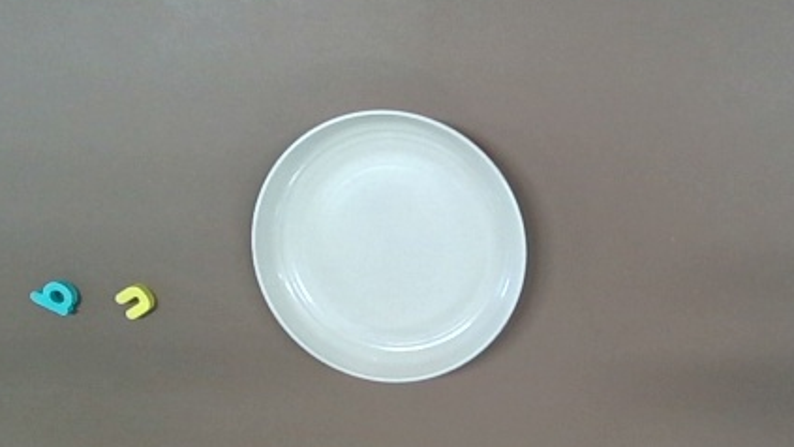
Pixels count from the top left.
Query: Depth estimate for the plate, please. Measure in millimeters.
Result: 537
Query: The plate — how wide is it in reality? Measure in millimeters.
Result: 198
